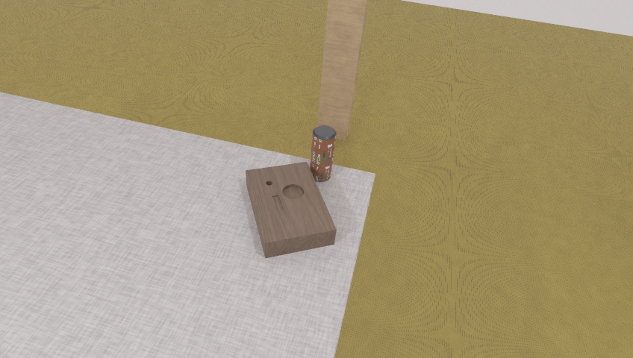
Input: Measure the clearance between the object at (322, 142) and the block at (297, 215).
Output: 9 millimeters
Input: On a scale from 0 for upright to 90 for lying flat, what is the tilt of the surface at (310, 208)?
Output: 90 deg
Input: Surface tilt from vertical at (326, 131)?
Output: 90 deg
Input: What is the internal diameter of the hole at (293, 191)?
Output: 47 millimeters
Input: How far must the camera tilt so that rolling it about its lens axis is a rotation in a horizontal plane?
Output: 48 deg
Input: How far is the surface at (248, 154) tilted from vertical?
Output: 90 deg
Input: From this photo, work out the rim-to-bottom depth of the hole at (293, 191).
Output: 9 millimeters
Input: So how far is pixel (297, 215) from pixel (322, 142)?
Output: 176 millimeters
